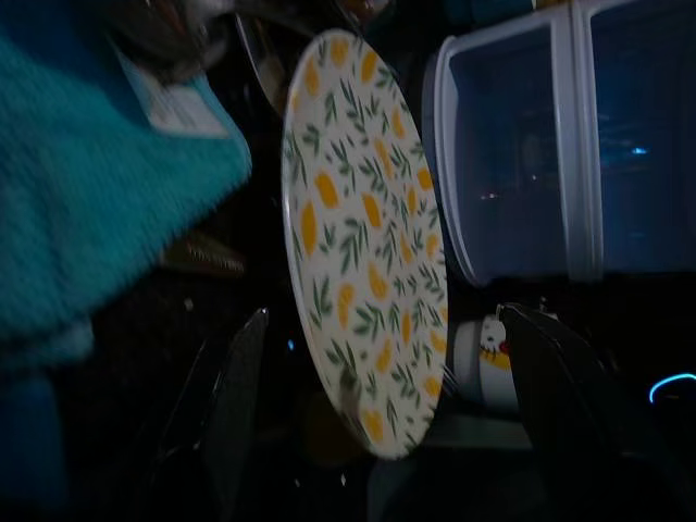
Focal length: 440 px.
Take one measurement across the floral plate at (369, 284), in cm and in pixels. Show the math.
Real size ~ 19.0 cm
Opposite edges: (333, 30), (395, 458)
Size in pixels = sqrt((395 - 333)**2 + (458 - 30)**2) = 432 px
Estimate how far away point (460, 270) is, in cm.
37.9
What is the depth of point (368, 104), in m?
0.241
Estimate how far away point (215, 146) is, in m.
0.128
